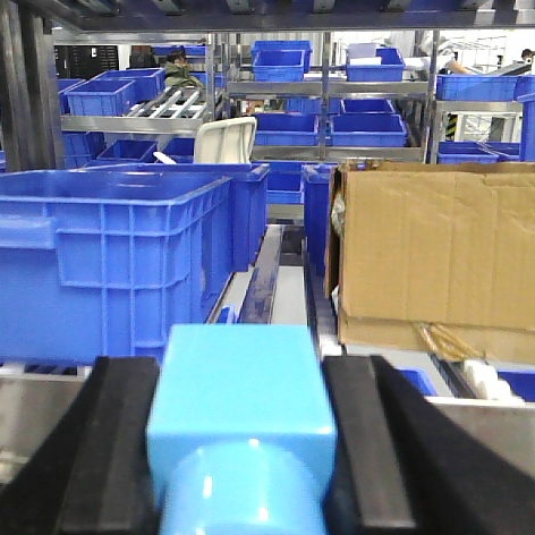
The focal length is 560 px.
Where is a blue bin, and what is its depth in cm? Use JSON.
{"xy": [61, 268], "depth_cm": 52.0}
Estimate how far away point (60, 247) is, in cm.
51.6
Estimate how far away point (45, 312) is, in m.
0.54
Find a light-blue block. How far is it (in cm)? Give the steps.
Position in the image: (240, 432)
Endpoints: (147, 430), (336, 430)
Span in pixels = 336 − 147 = 189 px
Real span ≈ 3.1 cm
Distance from the camera = focal length × real span ÷ span in pixels = 560 × 3.1 ÷ 189 = 9.2 cm
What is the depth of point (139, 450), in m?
0.09
